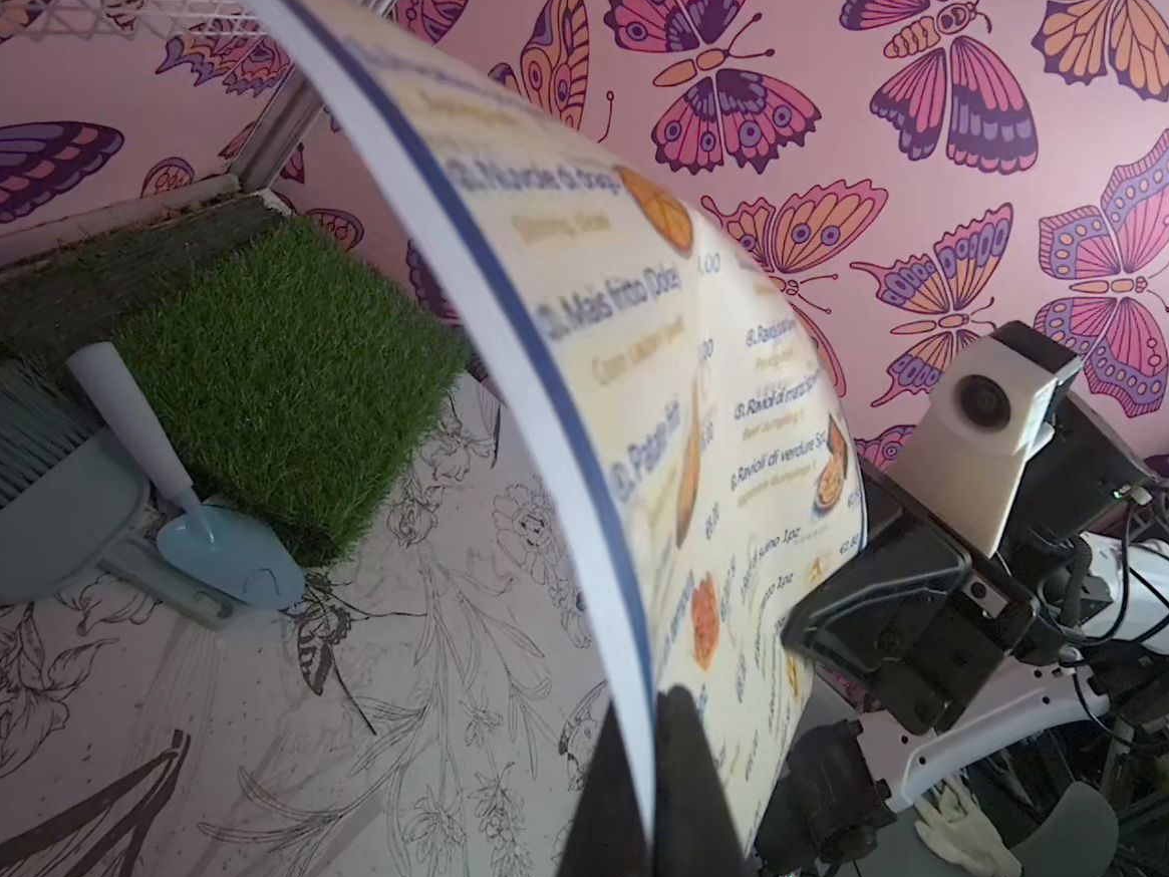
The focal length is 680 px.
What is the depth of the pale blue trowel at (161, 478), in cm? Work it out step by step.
True size ≈ 18.2 cm
Edges: (75, 378), (273, 609)
Size in the image = sqrt((273 - 75)^2 + (609 - 378)^2) = 304 px
Depth = focal length * true size / size in the image = 680 * 18.2 / 304 = 40.7 cm
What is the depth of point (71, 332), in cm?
45.0
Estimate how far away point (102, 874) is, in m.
0.314
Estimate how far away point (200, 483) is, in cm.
45.6
